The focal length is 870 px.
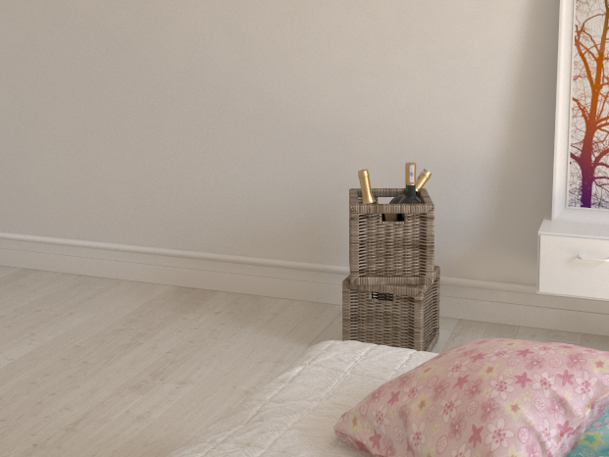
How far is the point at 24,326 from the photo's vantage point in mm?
3342

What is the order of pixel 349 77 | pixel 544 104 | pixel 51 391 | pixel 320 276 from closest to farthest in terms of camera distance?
pixel 51 391 < pixel 544 104 < pixel 349 77 < pixel 320 276

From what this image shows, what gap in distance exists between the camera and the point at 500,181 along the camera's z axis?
10.4 feet

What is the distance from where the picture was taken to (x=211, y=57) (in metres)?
3.48

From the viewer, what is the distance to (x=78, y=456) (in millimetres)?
2407

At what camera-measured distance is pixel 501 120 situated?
312 centimetres

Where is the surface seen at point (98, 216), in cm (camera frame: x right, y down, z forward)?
(-90, -6, 386)

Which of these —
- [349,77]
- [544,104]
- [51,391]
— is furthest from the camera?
[349,77]

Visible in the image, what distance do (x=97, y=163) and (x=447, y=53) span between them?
162 centimetres

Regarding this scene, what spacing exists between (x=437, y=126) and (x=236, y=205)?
0.91m

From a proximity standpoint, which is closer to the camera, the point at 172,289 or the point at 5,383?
the point at 5,383

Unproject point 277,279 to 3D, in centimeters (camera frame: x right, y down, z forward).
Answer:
(-11, 21, 360)

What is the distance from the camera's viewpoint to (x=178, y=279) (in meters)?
3.77

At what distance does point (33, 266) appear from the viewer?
4029 mm

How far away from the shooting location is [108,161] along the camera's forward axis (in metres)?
3.78

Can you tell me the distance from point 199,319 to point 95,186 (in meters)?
0.86

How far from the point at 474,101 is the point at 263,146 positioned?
0.88m

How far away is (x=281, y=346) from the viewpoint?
311cm

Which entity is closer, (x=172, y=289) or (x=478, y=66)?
(x=478, y=66)

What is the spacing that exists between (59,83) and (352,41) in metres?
1.36

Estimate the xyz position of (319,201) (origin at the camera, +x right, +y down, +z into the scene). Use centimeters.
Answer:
(6, -11, 346)

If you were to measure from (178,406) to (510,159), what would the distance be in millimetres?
1444

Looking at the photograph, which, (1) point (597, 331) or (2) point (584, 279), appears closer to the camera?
(2) point (584, 279)
